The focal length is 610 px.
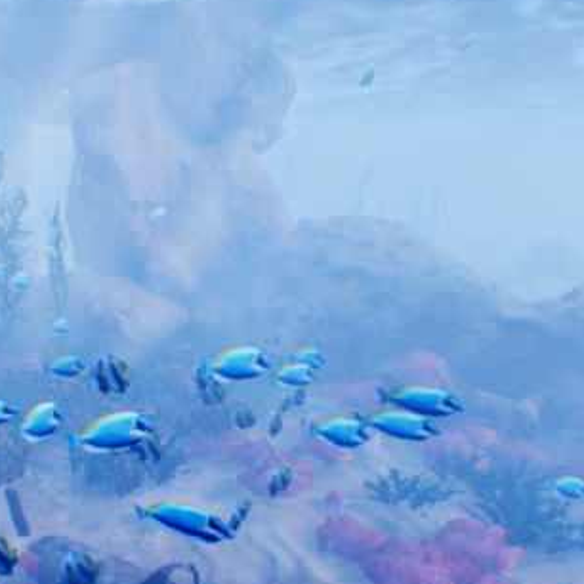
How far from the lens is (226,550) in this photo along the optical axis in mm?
10294

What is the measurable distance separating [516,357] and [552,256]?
21870 mm

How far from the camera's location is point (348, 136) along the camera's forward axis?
6483 cm

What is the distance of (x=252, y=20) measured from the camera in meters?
26.0

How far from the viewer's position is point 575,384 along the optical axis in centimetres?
1719

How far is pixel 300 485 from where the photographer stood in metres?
12.8

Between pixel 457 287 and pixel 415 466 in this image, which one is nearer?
pixel 415 466

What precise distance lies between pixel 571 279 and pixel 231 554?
3077 cm

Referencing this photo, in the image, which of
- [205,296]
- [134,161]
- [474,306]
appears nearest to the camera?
[474,306]

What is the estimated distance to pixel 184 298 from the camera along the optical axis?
2225 centimetres

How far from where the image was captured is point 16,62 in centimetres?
2659

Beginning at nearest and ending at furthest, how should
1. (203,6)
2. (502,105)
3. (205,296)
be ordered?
1. (205,296)
2. (203,6)
3. (502,105)

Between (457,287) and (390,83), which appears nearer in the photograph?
(457,287)

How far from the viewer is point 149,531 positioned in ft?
34.5

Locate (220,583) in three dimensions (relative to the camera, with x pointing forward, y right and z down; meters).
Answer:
(9.28, -1.15, 4.76)

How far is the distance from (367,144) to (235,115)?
47.9m

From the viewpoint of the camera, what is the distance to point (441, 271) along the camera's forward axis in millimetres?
19759

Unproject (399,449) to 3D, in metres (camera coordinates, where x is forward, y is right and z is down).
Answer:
(15.20, 2.58, 3.95)

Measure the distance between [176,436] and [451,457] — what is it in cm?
657

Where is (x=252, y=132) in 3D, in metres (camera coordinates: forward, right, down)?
(26.76, -1.85, -6.31)

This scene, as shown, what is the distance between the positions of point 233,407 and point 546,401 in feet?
26.9

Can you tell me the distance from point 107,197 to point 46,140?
62.7m

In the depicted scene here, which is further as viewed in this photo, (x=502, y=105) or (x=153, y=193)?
(x=502, y=105)
